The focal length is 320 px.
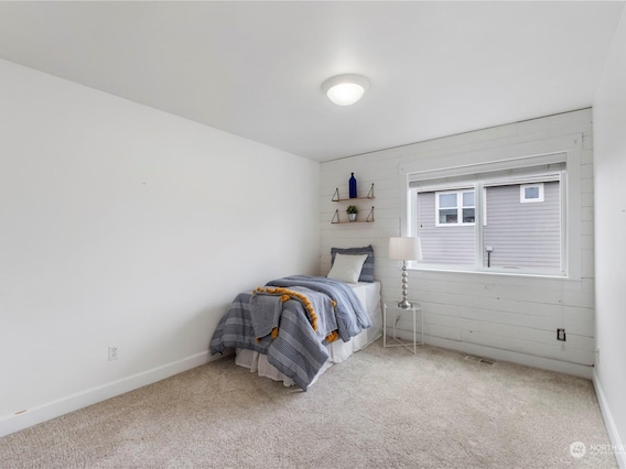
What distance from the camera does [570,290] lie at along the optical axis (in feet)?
10.1

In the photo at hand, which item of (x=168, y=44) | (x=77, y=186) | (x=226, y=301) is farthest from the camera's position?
(x=226, y=301)

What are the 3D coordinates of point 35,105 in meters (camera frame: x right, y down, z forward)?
(-1.92, -0.90, 2.15)

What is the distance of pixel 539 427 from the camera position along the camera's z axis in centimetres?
223

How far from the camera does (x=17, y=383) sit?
2.05 metres

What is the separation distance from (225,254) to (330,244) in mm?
1788

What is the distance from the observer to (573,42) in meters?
2.00

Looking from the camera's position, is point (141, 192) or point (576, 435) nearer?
point (576, 435)

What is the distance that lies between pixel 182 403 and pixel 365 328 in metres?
1.90

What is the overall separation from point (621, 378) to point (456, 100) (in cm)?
219

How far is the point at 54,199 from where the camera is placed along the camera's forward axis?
87.7 inches

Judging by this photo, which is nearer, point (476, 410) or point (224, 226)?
point (476, 410)

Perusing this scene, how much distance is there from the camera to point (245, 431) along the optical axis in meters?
2.12

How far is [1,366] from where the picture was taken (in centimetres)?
199

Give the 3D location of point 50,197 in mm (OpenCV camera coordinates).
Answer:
(-1868, -262, 2207)

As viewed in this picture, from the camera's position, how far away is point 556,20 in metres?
1.80

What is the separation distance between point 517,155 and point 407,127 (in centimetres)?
112

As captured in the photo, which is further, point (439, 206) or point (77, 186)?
point (439, 206)

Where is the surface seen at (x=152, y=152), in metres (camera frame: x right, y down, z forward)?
(-1.43, -0.73, 2.81)

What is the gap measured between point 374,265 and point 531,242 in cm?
170

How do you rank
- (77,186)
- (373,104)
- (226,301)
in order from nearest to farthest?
(77,186)
(373,104)
(226,301)

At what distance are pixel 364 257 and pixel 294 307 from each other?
163 centimetres

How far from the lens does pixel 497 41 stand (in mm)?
1964
